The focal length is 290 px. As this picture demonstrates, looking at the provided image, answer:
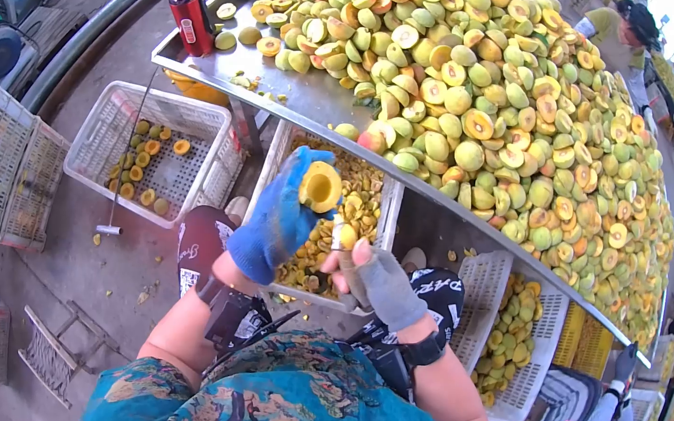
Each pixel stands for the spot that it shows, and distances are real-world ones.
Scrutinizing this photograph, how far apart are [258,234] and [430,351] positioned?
24.4 centimetres

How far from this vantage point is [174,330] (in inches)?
11.57

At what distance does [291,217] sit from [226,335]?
14.7cm

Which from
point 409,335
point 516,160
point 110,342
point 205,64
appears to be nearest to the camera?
point 409,335

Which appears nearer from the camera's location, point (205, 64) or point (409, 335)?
point (409, 335)

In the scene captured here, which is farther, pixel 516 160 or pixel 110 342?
pixel 110 342

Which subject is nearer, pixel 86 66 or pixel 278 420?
pixel 278 420

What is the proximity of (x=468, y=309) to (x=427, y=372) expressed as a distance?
58.5 cm

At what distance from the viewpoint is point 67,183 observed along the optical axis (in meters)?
0.795

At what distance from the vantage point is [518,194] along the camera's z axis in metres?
0.556

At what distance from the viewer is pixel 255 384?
239mm

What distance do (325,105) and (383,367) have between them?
0.532 meters

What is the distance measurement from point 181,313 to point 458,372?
36.1 cm

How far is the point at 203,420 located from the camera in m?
0.176

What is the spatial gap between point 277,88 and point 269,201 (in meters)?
0.431

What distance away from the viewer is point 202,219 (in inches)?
18.66

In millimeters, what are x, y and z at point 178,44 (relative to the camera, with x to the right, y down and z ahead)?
(-402, -444, 595)

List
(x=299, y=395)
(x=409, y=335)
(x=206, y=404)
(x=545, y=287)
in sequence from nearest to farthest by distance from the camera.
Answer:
(x=206, y=404), (x=299, y=395), (x=409, y=335), (x=545, y=287)

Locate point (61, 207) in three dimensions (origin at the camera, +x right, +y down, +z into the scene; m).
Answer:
(-1.086, -0.020, 0.778)

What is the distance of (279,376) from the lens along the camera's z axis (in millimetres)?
261

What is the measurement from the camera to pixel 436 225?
3.271 feet

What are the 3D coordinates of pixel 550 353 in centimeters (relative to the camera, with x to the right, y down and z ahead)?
(70.1, 44.2, 67.2)

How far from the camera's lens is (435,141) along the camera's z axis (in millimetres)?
555
